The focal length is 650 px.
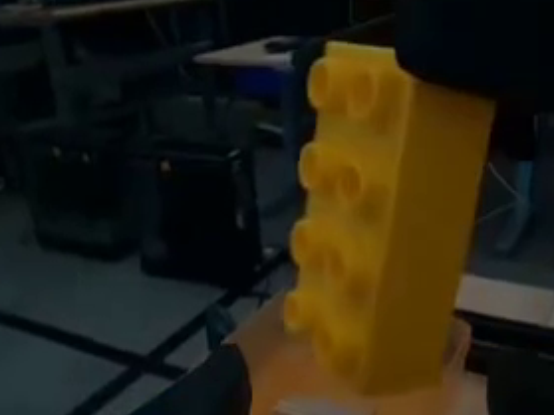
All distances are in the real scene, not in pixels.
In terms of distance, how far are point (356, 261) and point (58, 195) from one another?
9.649ft

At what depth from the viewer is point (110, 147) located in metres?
2.712

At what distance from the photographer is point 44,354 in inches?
86.85

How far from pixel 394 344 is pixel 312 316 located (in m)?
0.020

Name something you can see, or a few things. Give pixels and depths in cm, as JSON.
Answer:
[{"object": "long yellow studded plastic brick", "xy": [380, 207], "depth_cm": 11.2}]

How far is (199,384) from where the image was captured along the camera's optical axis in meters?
0.088

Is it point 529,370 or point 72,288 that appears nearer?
point 529,370

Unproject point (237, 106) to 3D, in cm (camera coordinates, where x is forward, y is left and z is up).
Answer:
(363.3, 21.2, 54.9)

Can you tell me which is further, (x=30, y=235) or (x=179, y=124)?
(x=179, y=124)

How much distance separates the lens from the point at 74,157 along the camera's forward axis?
278.9 centimetres

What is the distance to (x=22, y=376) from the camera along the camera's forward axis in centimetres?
209.1

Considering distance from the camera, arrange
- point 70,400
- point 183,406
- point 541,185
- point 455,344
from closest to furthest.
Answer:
point 183,406, point 455,344, point 70,400, point 541,185

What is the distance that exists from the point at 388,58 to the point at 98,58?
3595 millimetres

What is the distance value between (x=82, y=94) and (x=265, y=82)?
3.066ft

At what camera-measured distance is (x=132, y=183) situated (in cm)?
268.0

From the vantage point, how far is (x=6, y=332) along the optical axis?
235.5cm

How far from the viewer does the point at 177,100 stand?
367.5 cm

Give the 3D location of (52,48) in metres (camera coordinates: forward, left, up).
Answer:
(3.273, 1.081, 0.761)
